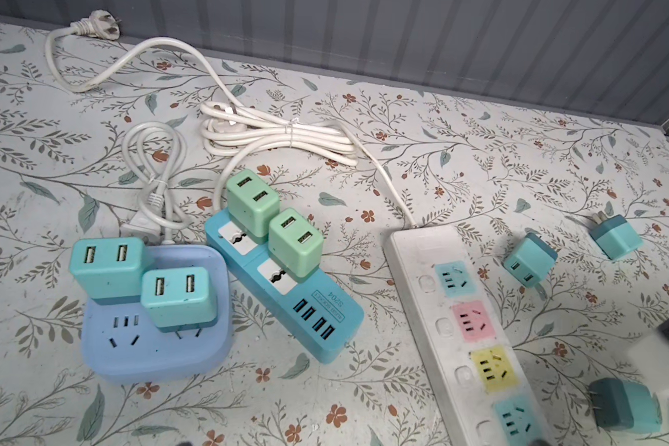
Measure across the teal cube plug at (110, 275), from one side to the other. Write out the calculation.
True size ~ 4.6 cm
Opposite edges: (109, 238), (112, 303)
Apparent size = sqrt((112 - 109)**2 + (303 - 238)**2) = 65 px
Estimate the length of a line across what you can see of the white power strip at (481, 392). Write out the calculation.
True size ~ 8.1 cm
Opposite edges: (439, 407), (525, 377)
Apparent size = sqrt((525 - 439)**2 + (407 - 377)**2) = 91 px
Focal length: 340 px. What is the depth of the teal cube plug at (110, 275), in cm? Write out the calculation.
Depth = focal length * true size / apparent size = 340 * 4.6 / 65 = 24.1 cm
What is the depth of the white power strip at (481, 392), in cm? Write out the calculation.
Depth = focal length * true size / apparent size = 340 * 8.1 / 91 = 30.3 cm
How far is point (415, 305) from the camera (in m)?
0.31
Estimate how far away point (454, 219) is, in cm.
41.4
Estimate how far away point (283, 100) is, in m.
0.45
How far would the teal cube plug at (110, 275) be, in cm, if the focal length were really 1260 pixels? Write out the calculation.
Depth = focal length * true size / apparent size = 1260 * 4.6 / 65 = 89.2 cm
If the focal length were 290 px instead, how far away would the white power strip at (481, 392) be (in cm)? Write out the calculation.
Depth = focal length * true size / apparent size = 290 * 8.1 / 91 = 25.8 cm
